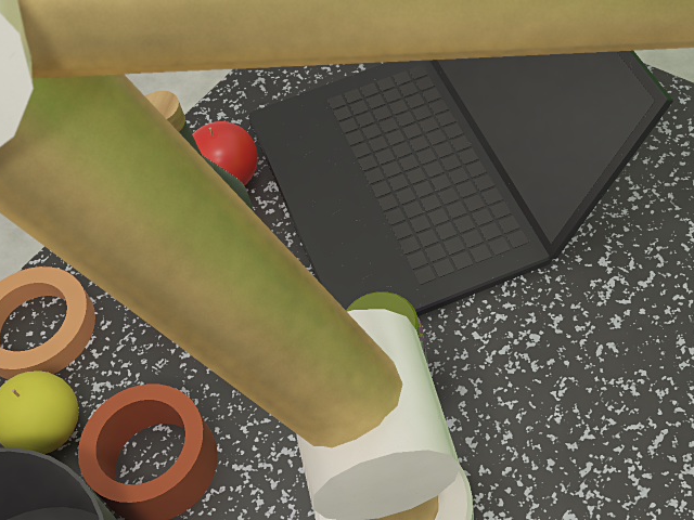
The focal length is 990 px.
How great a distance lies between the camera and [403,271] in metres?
0.93

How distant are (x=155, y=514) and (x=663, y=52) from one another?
5.399 feet

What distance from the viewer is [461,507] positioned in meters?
0.77

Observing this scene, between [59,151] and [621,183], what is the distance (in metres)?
0.71

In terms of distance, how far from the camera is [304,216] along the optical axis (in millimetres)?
981

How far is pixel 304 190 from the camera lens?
1000 mm

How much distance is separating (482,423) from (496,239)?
0.18 m

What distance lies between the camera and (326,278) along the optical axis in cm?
93.5

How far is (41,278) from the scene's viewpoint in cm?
96.8

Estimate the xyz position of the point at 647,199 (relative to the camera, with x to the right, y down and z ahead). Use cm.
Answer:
(29.1, -5.8, 94.8)

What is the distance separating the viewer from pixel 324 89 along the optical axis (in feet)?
3.53

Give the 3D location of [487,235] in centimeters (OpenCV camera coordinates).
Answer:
(13.3, -2.3, 93.5)

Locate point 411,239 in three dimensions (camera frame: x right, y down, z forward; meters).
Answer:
(0.062, -0.019, 0.945)

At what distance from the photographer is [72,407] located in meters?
0.86

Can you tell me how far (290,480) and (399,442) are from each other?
0.909 feet

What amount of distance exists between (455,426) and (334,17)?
574 mm

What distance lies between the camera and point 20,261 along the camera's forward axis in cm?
200.8

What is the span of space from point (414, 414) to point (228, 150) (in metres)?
0.46
